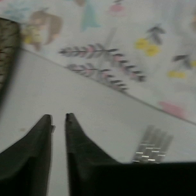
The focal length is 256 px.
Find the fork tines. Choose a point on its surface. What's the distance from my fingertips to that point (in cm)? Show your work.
Where the fingertips would meet: pixel (58, 119), depth ≈ 14.9 cm
Fork tines: pixel (154, 146), depth ≈ 26.1 cm
Forward = object depth - fingertip depth = 26.1 - 14.9 = 11.2 cm
Right of the fingertips ≈ 9.4 cm
Down from the fingertips ≈ 4.2 cm
Total distance = sqrt(forward^2 + right^2 + down^2) = sqrt(11.2^2 + 9.4^2 + 4.2^2) = 15.2 cm
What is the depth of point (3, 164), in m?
0.077
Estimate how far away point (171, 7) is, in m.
0.287
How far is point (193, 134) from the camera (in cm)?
25.0
